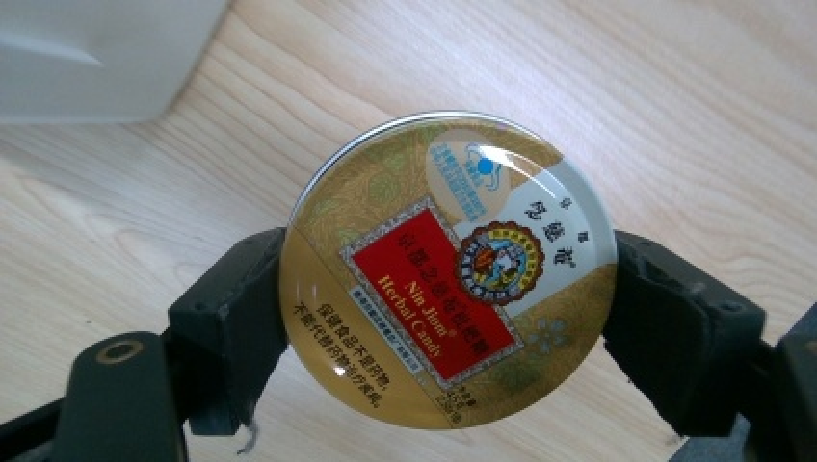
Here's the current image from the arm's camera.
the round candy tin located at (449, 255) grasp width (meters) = 0.058
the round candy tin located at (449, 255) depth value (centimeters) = 7.1
